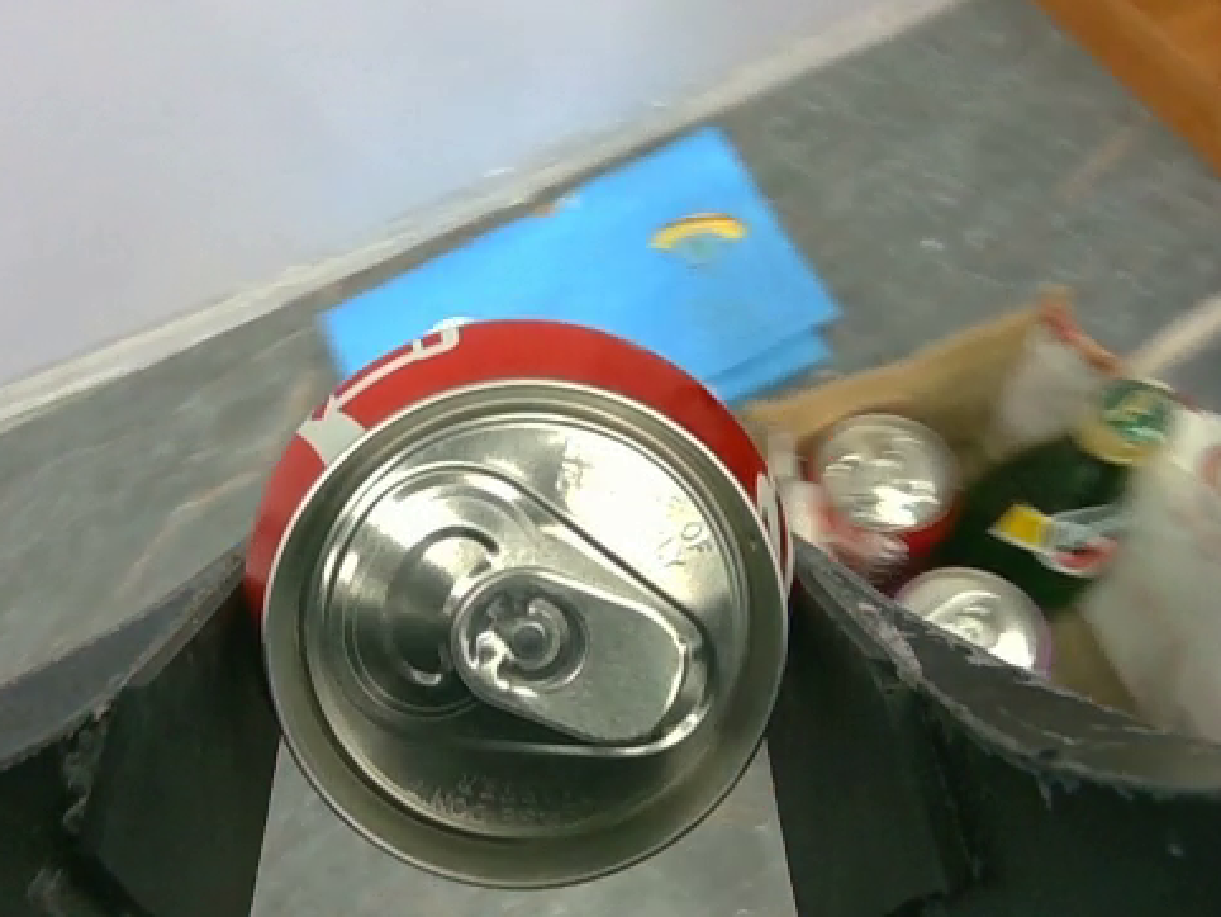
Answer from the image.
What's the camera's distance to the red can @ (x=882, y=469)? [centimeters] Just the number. 41.8
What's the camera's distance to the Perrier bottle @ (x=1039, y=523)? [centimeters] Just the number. 39.1
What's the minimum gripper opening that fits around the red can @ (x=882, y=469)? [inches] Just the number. 2.2
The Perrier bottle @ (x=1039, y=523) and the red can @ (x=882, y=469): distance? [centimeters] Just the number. 6.3
